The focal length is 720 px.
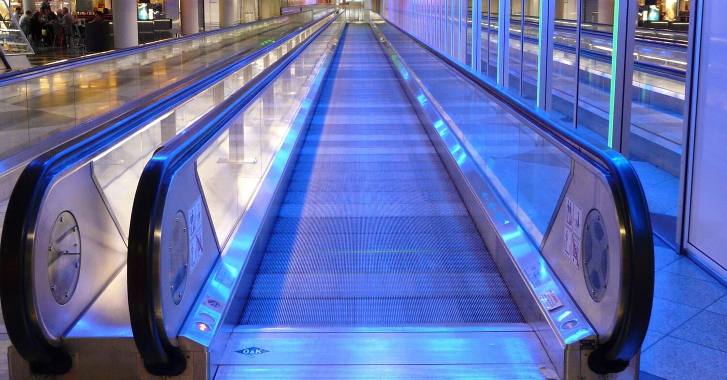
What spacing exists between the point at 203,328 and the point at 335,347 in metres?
0.56

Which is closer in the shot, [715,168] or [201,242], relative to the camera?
[201,242]

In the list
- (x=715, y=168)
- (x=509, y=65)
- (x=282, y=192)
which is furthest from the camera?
(x=509, y=65)

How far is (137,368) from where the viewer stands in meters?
2.66

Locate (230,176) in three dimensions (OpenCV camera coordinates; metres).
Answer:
(-0.78, -0.08, 4.20)

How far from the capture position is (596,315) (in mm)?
2730

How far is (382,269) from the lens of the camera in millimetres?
4379

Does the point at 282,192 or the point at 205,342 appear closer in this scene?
the point at 205,342

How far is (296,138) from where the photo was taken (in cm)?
742

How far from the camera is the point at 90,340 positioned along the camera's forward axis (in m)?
2.62

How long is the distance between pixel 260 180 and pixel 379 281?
4.98ft

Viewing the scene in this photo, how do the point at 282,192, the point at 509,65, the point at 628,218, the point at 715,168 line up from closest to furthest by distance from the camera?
the point at 628,218
the point at 715,168
the point at 282,192
the point at 509,65

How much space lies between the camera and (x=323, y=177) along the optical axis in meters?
6.77

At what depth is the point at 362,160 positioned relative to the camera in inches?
293

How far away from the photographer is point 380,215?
5516 millimetres

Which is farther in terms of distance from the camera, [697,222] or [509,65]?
[509,65]

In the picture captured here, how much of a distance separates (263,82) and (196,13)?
28.4 metres

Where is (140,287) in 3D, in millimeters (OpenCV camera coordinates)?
(-743, 326, 2389)

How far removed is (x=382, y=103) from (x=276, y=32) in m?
15.3

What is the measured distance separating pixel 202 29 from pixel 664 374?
39462 mm

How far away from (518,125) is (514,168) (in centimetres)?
33

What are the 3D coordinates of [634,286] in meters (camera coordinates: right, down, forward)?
(0.89, 0.31, 2.35)

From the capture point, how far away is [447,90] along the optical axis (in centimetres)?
819
